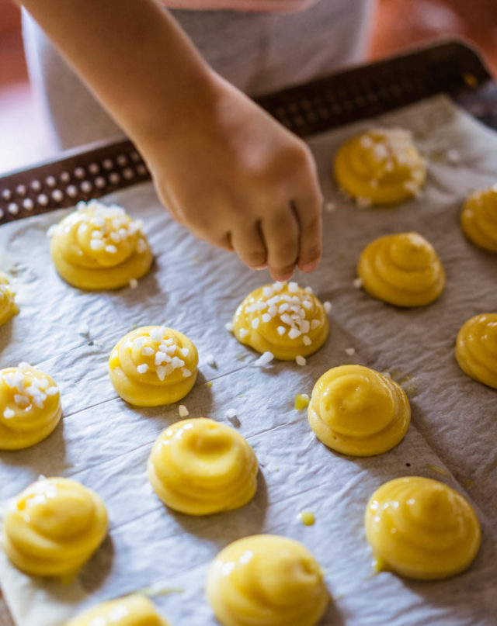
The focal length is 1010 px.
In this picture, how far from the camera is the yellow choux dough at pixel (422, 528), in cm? Approximately 35.5 cm
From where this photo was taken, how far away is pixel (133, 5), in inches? Approximately 12.4 in
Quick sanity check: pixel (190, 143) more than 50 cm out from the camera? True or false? False
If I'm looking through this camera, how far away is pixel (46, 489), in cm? Approximately 35.5 cm
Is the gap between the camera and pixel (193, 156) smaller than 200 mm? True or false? False
